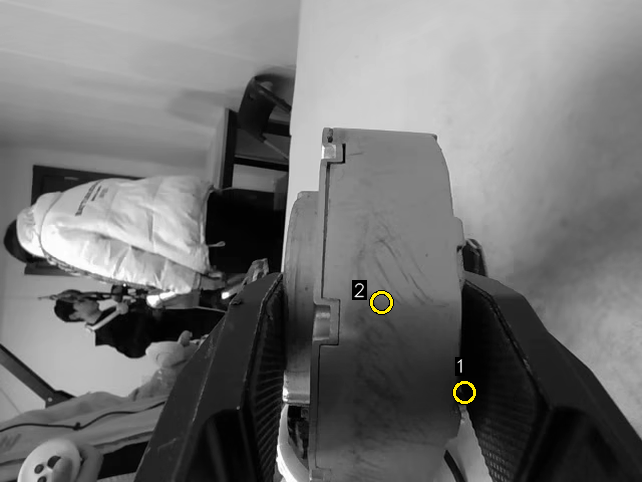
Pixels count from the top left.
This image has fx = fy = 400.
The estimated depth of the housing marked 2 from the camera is 2.9 inches.
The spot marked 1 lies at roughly 3.4 inches from the camera.
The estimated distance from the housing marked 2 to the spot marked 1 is 1.2 inches.
